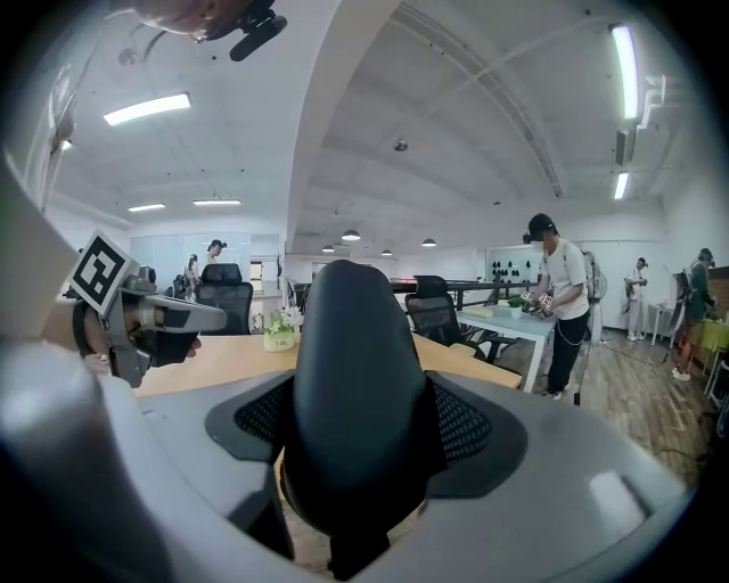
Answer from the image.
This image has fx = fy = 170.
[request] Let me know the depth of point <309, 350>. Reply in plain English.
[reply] Seen from the camera, point <309, 350> lies at a depth of 89 millimetres.
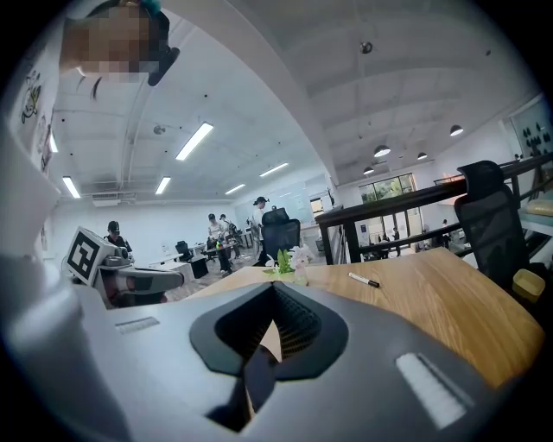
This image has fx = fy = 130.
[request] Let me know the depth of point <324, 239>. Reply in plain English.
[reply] Seen from the camera, point <324, 239> lies at a depth of 726 millimetres.
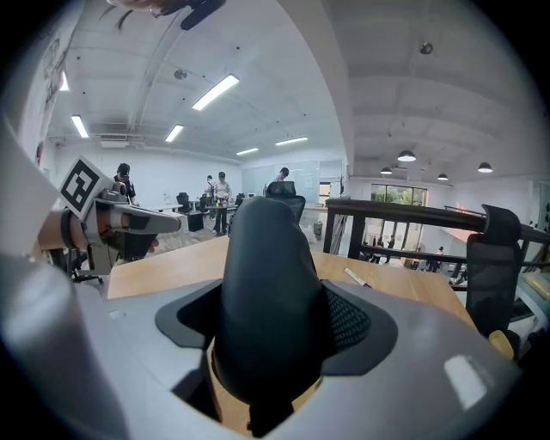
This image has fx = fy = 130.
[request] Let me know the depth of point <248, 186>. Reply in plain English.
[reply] Seen from the camera, point <248, 186> lies at a depth of 5966 millimetres.
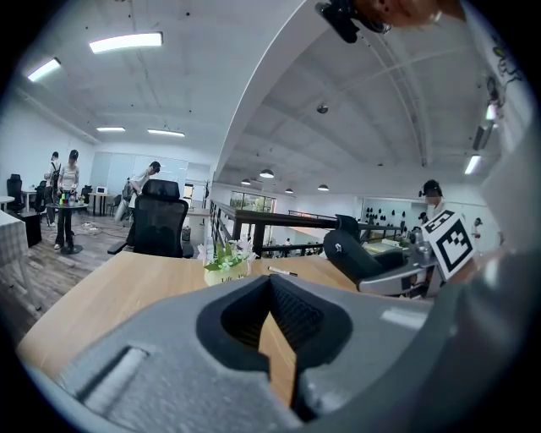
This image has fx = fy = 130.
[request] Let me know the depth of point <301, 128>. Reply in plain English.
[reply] Seen from the camera, point <301, 128> lies at a depth of 3306 millimetres.
